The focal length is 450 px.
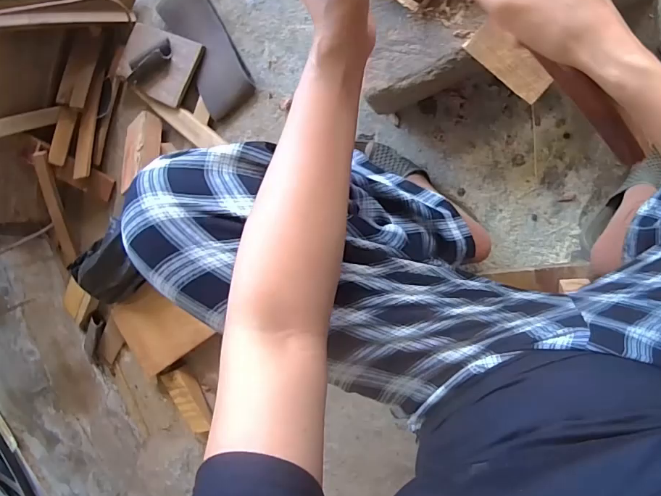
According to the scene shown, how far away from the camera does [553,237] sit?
608 mm

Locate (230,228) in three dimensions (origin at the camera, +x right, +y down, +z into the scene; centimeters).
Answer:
(-8.0, -1.4, 35.2)

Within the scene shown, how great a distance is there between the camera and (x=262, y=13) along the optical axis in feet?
2.269

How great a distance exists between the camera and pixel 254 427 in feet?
0.745

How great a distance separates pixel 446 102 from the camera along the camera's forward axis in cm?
61.6

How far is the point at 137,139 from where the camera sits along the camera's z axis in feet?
2.458

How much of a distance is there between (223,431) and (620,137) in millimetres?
310

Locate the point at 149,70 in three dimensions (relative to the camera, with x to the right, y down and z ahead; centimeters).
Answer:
(-36.4, -31.7, 75.6)

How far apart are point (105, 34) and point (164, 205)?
0.656 meters

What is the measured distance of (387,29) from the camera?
49.2 centimetres

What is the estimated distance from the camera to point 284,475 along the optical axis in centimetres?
20.7

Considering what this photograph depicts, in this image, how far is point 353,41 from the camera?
0.312 m

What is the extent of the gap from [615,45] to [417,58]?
335 mm

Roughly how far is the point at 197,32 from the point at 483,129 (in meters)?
0.531

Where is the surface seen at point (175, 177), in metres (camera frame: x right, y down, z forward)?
(-0.132, -0.055, 0.355)

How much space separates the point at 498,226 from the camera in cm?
63.1
